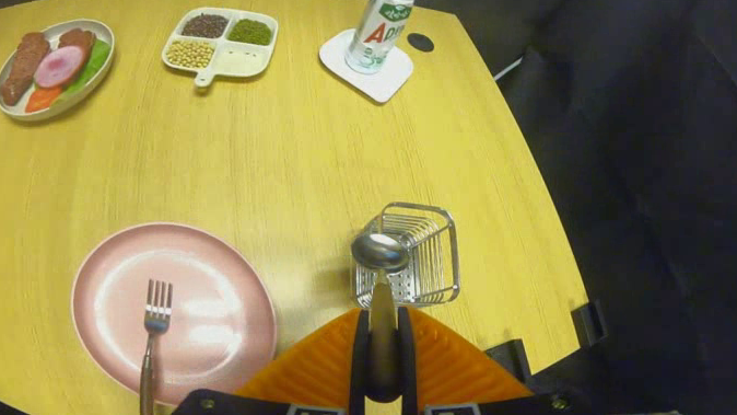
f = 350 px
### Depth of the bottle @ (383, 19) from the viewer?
42.6 centimeters

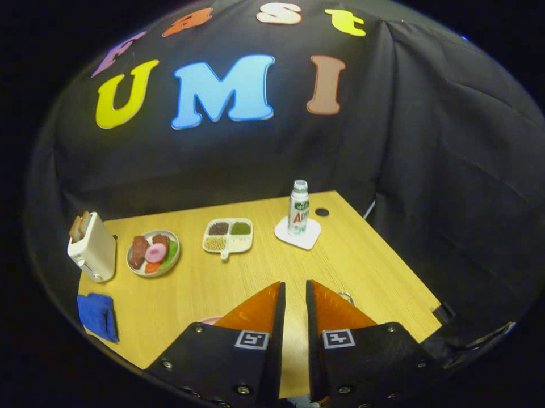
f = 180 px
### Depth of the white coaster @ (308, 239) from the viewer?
57.6 centimeters

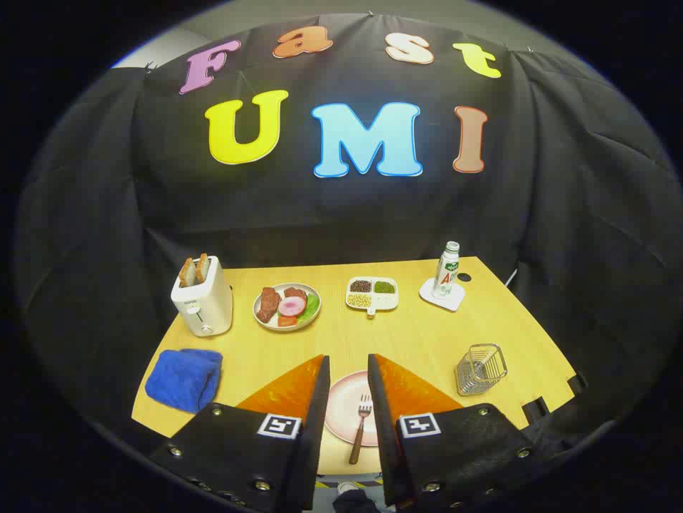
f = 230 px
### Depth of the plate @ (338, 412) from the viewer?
33.4 centimeters

